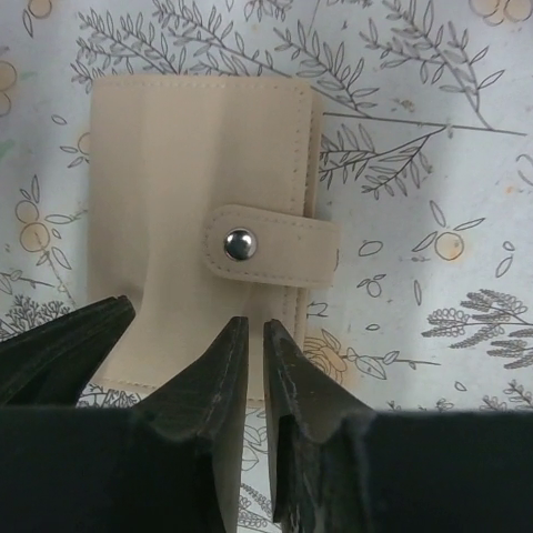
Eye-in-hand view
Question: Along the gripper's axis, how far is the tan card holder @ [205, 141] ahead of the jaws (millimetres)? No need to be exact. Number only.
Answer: 47

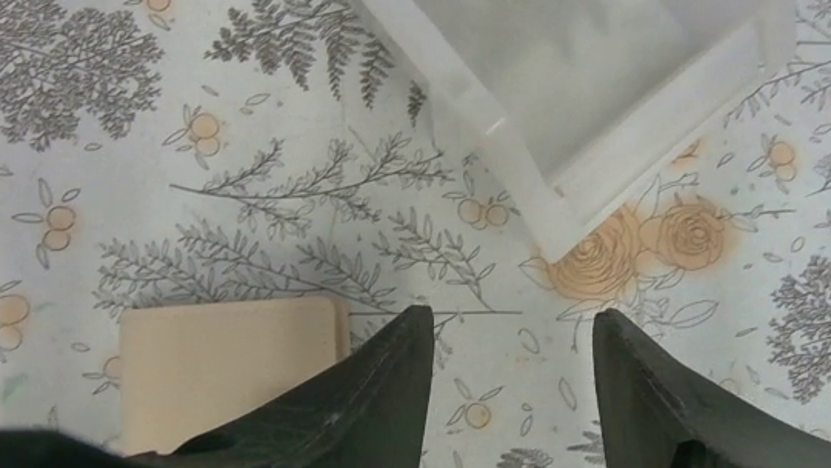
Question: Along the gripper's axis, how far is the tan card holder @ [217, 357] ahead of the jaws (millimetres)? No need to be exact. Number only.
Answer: 33

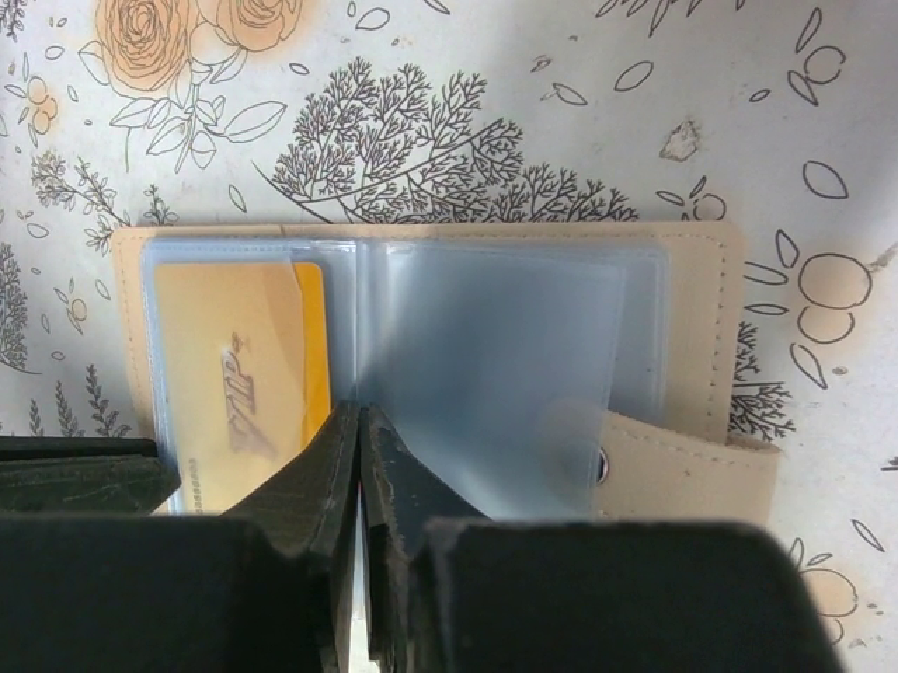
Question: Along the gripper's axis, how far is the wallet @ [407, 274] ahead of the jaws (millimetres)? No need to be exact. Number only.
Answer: 22

